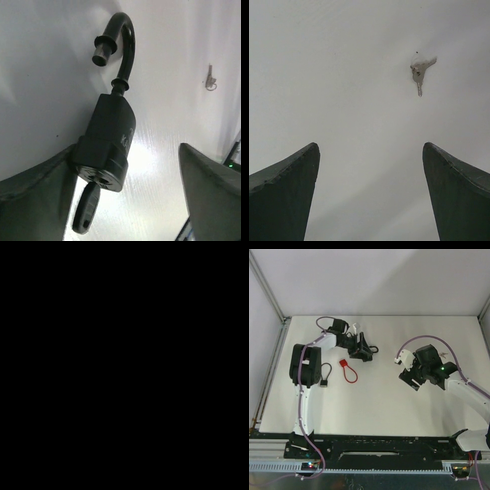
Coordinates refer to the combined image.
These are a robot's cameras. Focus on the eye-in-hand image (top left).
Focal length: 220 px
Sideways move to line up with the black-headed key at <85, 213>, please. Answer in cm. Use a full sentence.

Measured sideways from the fingers, the position of the black-headed key at <85, 213> is 2.4 centimeters left.

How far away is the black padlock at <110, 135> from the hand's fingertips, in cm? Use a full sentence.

From the end effector fingertips to the black padlock at <110, 135> it is 3.2 centimeters.

